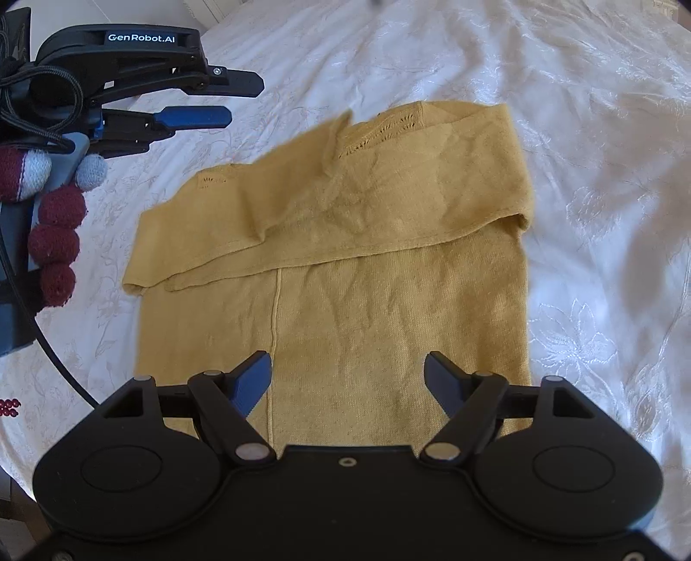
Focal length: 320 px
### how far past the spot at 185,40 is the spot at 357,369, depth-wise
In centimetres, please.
Around 11.6 cm

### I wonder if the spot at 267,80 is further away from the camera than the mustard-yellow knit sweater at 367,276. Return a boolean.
True

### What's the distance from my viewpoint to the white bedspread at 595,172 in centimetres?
Around 20.6 cm

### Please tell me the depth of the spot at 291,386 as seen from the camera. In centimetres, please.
Around 23.0 cm

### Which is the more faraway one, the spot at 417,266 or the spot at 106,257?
The spot at 106,257

